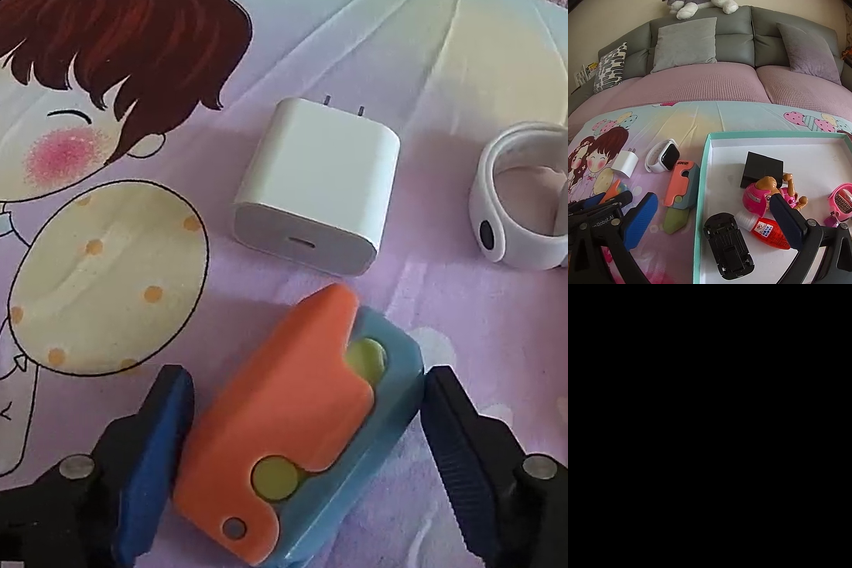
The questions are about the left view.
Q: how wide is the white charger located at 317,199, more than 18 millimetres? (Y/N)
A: Y
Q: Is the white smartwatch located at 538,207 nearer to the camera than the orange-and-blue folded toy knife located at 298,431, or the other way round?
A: Pretty sure it's the orange-and-blue folded toy knife.
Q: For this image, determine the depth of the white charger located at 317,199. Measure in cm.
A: It's roughly 12.8 centimetres from the lens.
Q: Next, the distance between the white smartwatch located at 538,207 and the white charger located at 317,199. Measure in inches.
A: About 3.7 inches, straight-line.
